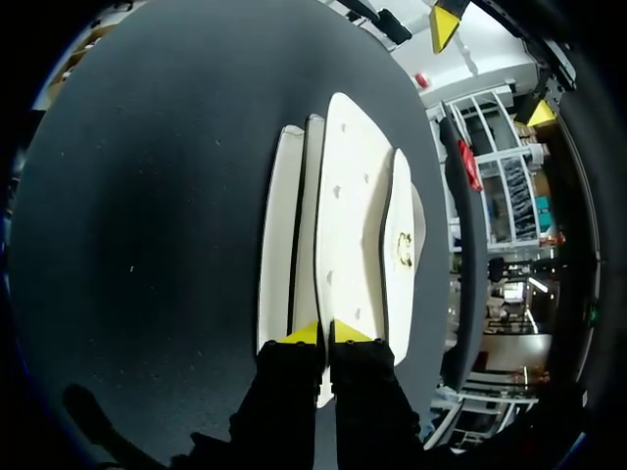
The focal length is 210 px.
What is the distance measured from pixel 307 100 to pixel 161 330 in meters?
0.24

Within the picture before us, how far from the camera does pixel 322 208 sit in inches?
4.09

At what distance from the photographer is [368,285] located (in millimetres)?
130

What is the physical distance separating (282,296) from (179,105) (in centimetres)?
16.3

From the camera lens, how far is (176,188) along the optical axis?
0.10 m

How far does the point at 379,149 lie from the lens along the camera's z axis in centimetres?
15.2

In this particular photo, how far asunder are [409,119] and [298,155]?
34.7 cm

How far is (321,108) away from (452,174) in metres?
1.00

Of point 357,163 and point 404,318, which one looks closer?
point 357,163

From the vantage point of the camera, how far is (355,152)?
0.13 metres

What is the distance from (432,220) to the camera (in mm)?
361

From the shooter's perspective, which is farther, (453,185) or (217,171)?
(453,185)

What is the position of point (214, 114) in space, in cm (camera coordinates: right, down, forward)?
(-8.4, -9.8, 11.8)

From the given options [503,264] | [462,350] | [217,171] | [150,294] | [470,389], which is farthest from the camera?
[470,389]

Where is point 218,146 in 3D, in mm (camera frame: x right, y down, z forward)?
(-75, -69, 122)

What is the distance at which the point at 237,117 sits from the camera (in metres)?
0.13

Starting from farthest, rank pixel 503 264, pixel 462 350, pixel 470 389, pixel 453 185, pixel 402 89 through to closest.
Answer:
pixel 470 389
pixel 503 264
pixel 453 185
pixel 462 350
pixel 402 89

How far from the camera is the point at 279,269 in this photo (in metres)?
0.14

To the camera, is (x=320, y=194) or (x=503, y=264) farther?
(x=503, y=264)

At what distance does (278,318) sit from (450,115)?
4.595 feet

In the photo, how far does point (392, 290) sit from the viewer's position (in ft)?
0.45

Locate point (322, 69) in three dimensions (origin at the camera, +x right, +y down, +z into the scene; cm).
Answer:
(-0.3, -23.0, 20.3)

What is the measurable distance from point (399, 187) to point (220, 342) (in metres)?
0.18
